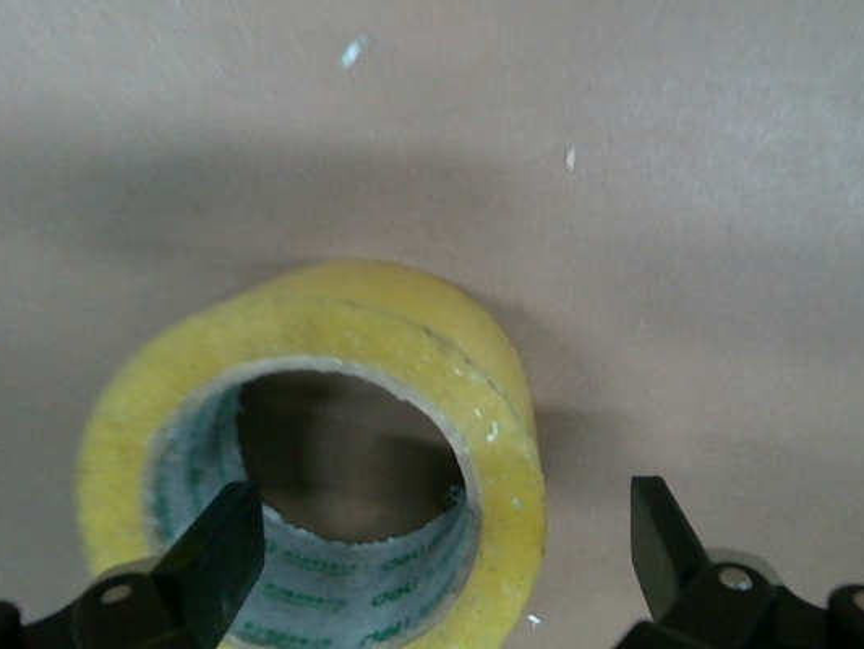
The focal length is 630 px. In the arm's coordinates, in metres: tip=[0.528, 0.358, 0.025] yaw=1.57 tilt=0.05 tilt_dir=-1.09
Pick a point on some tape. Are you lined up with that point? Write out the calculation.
Tape: pixel (446, 584)
Spot straight below the gripper: (454, 454)
Gap right in the picture: about 0.001 m
Gap up in the picture: about -0.017 m
Picture right, in the arm's axes = (cos(yaw), sin(yaw)) = (cos(1.57), sin(1.57)) = (0.001, 1.000)
Picture up, in the arm's axes = (-sin(yaw), cos(yaw)) = (-1.000, 0.001)
Move = gap right * picture right + gap up * picture up = 0.001 * (0.001, 1.000) + (-0.017) * (-1.000, 0.001) = (0.017, 0.001) m
New position = tip + move = (0.528, 0.358) + (0.017, 0.001) = (0.545, 0.359) m
Distance to move = sqrt(0.017^2 + 0.001^2) = 0.017 m
Lined up (within 0.02 m)? 0.017 < 0.02, so yes
